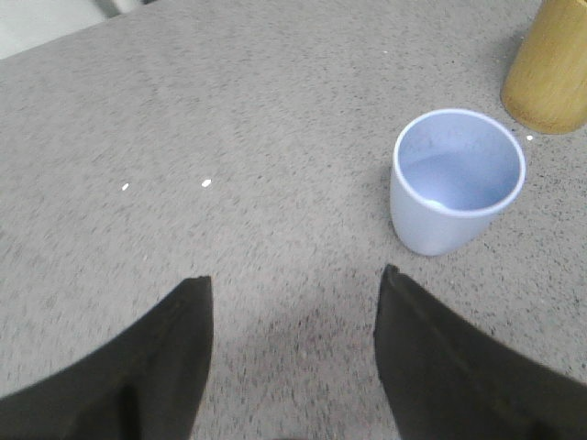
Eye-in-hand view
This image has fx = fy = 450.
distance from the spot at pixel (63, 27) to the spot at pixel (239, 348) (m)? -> roughly 0.397 m
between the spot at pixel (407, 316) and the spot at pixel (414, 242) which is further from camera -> the spot at pixel (414, 242)
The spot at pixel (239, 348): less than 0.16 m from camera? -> no
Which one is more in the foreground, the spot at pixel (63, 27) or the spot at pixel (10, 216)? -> the spot at pixel (10, 216)
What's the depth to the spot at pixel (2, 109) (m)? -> roughly 0.465 m
